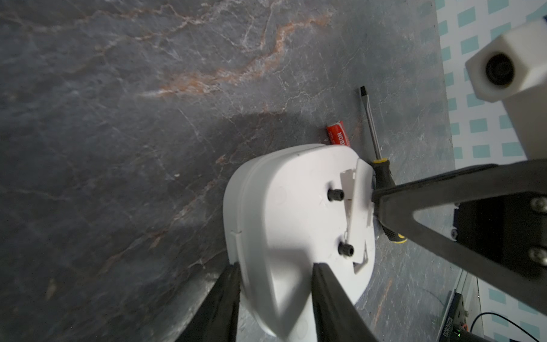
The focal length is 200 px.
Is the screwdriver farther from the camera than the point at x=296, y=85, or is it the other way around? Format: JSON
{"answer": "screwdriver"}
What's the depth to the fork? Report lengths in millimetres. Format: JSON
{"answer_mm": null}
Find which of the point at x=346, y=249 and the point at x=283, y=200 lies farther from the camera. Format: JSON
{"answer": "point at x=346, y=249"}
60 millimeters: is the point at x=198, y=212 farther than that from the camera? Format: JSON
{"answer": true}
